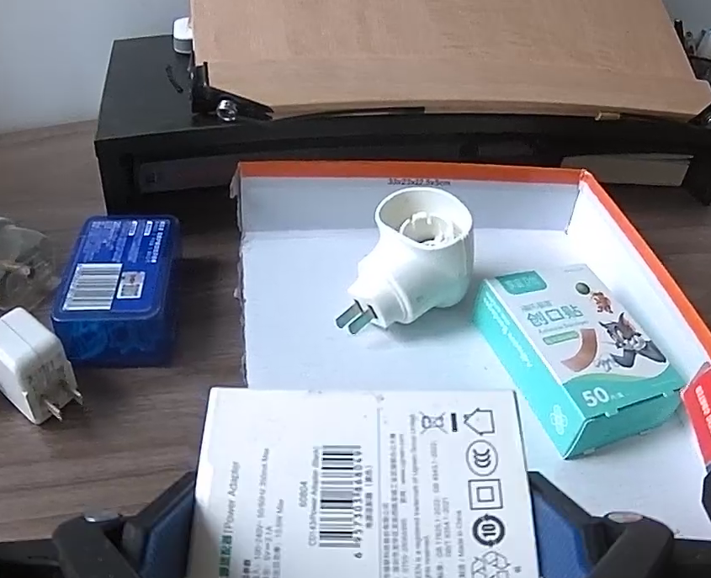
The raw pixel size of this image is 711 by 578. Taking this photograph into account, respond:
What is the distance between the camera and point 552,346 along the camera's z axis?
0.29 metres

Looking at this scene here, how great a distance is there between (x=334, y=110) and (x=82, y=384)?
204 millimetres

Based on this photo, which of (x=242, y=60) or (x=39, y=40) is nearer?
(x=242, y=60)

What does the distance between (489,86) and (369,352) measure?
18.4 cm

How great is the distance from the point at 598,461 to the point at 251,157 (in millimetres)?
264

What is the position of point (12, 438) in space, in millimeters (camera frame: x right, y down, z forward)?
(-164, 68, 260)

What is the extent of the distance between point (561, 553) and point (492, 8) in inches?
15.71

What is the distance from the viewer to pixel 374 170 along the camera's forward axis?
14.99 inches

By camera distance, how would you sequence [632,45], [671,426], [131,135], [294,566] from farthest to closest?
[632,45] → [131,135] → [671,426] → [294,566]

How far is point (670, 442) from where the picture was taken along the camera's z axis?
289mm

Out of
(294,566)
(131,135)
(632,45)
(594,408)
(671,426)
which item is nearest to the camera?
(294,566)

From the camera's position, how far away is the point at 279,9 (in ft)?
1.22

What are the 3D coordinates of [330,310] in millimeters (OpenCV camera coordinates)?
(-14, 12, 345)

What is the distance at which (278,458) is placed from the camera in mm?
134

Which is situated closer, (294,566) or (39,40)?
(294,566)

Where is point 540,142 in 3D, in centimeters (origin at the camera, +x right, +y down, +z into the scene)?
(13.7, -11.0, 44.5)

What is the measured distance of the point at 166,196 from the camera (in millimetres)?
422

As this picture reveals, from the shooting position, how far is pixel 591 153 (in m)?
0.46

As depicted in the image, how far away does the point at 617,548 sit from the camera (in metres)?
0.09

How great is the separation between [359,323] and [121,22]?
364mm

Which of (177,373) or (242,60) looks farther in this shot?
(242,60)

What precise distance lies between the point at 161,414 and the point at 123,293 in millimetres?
64

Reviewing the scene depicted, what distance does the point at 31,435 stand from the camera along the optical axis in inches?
10.40
